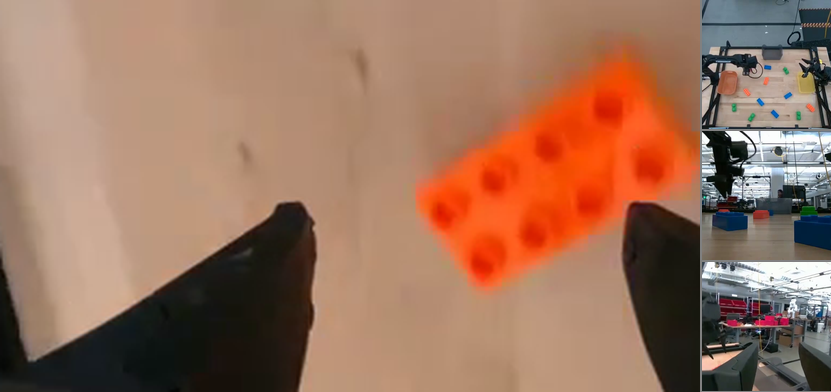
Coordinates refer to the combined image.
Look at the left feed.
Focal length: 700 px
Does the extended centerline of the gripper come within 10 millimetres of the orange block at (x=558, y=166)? No
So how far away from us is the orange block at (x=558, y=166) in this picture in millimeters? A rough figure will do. 160
